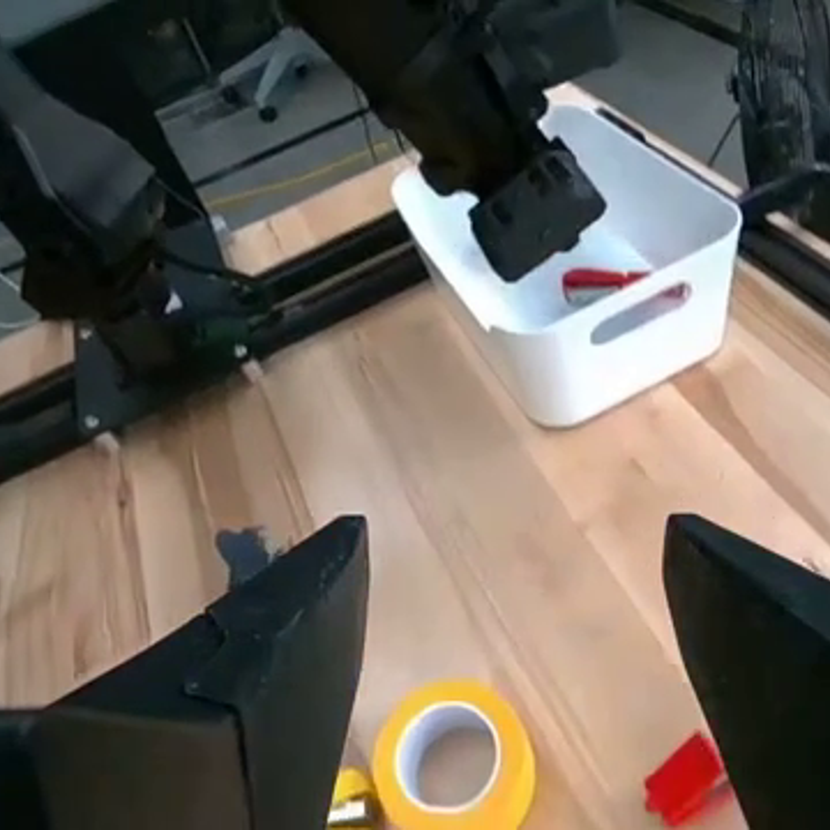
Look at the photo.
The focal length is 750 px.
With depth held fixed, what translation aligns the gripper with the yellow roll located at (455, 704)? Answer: 0.5 inches to the left; 6.3 inches down
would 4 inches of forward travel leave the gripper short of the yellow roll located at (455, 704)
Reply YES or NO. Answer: YES
